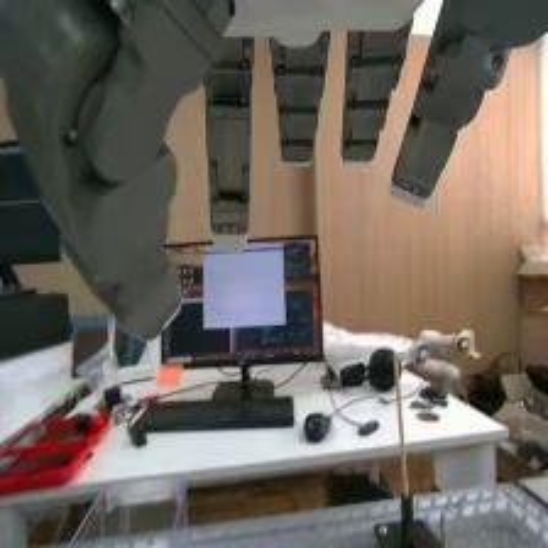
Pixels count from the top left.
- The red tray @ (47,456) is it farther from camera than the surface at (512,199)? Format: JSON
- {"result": false}
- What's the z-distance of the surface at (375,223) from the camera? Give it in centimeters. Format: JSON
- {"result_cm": 277.2}
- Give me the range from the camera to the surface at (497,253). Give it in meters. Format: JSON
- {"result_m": 2.961}
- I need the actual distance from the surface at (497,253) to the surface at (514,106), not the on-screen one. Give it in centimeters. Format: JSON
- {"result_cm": 104.6}
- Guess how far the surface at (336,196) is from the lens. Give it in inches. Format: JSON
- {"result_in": 107.3}
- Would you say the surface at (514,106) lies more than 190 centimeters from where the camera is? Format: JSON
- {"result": true}
